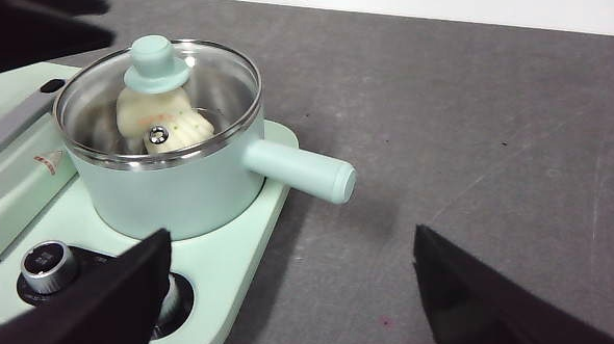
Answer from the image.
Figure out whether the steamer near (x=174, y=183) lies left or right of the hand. left
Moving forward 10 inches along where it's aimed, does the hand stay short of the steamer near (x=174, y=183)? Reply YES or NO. NO
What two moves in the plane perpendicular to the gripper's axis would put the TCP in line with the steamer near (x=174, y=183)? left: 3.3 inches; down: 3.2 inches
